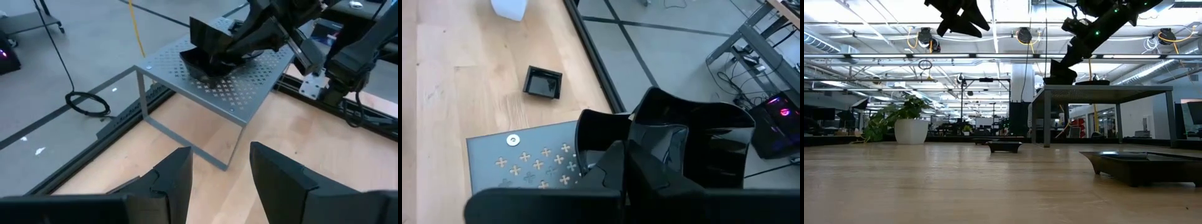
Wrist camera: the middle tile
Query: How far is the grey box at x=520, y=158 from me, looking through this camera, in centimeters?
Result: about 15 cm
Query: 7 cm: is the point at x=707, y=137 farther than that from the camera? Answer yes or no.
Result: yes
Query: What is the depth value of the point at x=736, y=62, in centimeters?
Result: about 252 cm
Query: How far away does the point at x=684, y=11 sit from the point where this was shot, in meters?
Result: about 3.06 m
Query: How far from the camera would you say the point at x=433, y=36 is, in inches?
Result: about 14 in
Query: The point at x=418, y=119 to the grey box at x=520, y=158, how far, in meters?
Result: about 0.23 m
